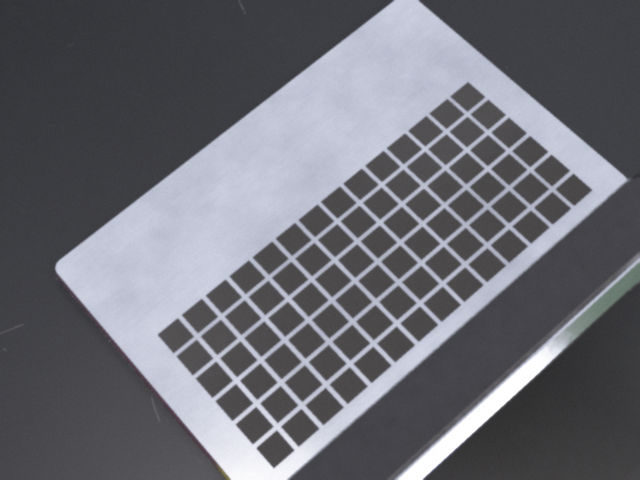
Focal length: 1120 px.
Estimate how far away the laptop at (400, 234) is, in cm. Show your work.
True size ~ 31.0 cm
Endpoints: (178, 422), (548, 110)
Size in pixels = sqrt((548 - 178)**2 + (422 - 110)**2) = 484 px
Distance from the camera = focal length * true size / size in pixels = 1120 * 31.0 / 484 = 71.7 cm
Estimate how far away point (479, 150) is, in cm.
71.9
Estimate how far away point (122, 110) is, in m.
0.768
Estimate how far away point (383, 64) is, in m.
0.753
